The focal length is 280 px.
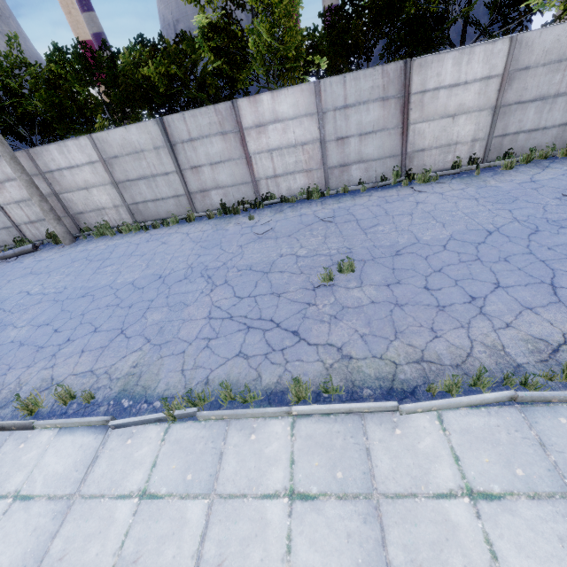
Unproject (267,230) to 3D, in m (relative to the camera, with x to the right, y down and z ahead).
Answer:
(-0.52, -1.77, 9.52)

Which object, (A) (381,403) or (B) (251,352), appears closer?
(A) (381,403)

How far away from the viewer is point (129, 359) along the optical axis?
19.3 feet

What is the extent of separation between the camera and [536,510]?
9.55 feet

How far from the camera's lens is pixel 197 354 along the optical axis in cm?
562

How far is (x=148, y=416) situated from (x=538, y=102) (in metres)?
14.2

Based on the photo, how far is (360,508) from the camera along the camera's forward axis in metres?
3.20

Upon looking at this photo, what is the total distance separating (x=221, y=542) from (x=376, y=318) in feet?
13.3

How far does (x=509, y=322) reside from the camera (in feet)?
15.7

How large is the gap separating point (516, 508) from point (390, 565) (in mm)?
1442

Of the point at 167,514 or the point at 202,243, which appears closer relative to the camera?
the point at 167,514

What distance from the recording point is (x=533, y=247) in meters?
6.24

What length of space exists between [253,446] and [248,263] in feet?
16.6

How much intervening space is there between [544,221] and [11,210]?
19.8m

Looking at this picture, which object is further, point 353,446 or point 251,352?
point 251,352

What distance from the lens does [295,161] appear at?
1101 cm

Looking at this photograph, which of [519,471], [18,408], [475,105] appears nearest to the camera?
[519,471]

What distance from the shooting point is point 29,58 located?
72.1m

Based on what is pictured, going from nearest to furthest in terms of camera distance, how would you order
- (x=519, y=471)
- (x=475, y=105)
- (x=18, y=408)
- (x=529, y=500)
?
(x=529, y=500) < (x=519, y=471) < (x=18, y=408) < (x=475, y=105)

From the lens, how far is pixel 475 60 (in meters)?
8.73

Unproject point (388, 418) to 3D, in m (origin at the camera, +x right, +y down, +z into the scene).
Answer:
(1.45, 1.87, 3.93)

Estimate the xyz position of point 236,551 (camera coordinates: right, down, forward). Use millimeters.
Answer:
(-521, 2943, 3113)

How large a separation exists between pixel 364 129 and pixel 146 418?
10826mm
